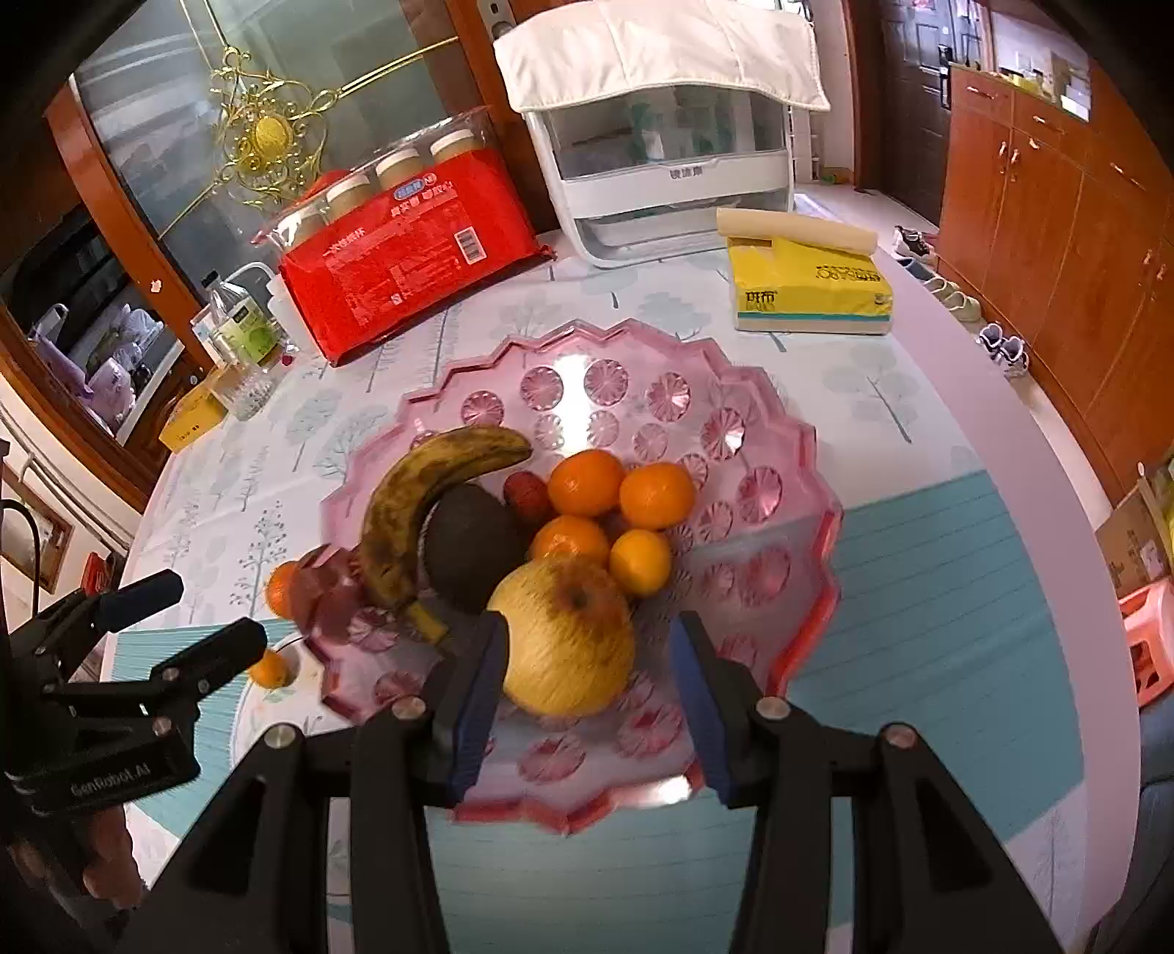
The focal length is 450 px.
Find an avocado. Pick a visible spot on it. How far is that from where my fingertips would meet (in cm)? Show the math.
Where the fingertips would meet: pixel (592, 628), depth: about 12.9 cm
Avocado: pixel (469, 547), depth: about 22.2 cm
Forward = object depth - fingertip depth = 22.2 - 12.9 = 9.3 cm
Right of the fingertips: about -6.1 cm
Down from the fingertips: about -1.5 cm
Distance = sqrt(forward^2 + right^2 + down^2) = sqrt(9.3^2 + (-6.1)^2 + (-1.5)^2) = 11.2 cm
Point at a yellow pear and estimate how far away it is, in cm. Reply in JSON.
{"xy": [569, 635], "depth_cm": 16.1}
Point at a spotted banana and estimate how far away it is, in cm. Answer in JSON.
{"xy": [422, 492], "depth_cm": 24.5}
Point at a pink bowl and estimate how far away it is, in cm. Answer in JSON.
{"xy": [763, 448], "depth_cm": 21.1}
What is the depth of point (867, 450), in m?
0.253
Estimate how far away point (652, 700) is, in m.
0.180
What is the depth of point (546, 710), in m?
0.165
